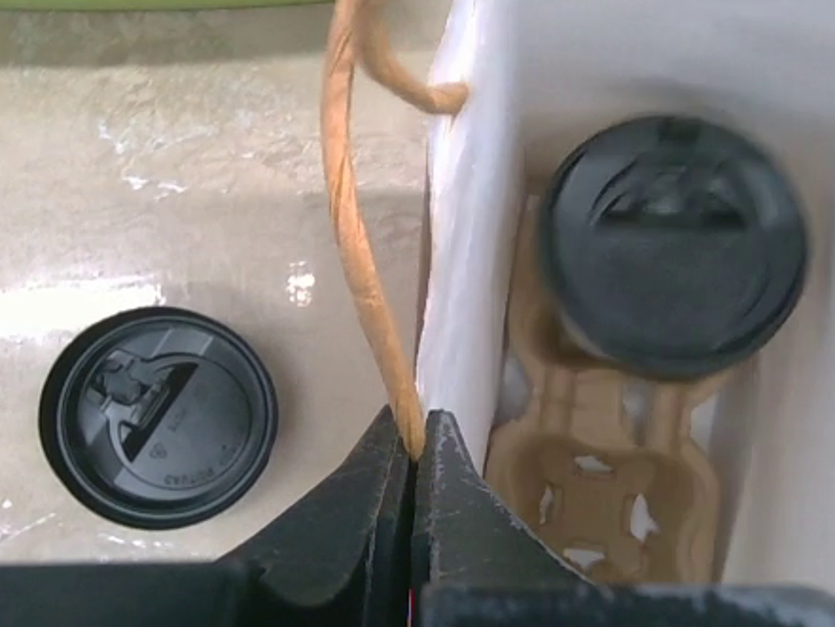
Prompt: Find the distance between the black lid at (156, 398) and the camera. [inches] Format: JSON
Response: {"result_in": 12.5}

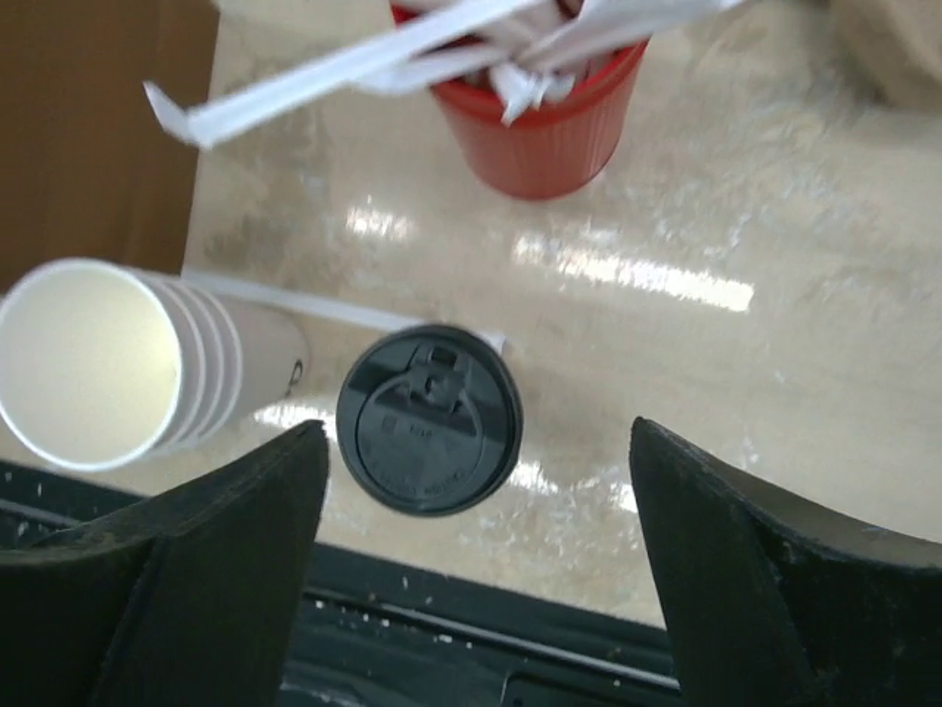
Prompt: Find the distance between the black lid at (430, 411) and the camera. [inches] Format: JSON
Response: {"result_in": 10.4}

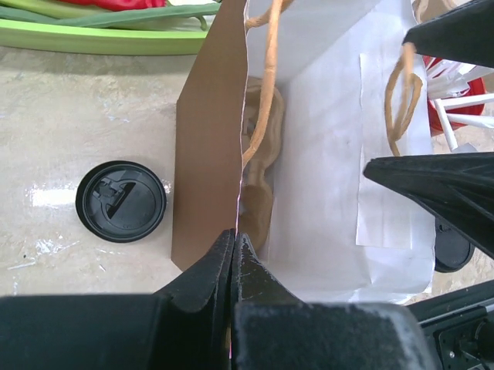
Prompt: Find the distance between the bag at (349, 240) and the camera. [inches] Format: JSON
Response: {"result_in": 9.3}

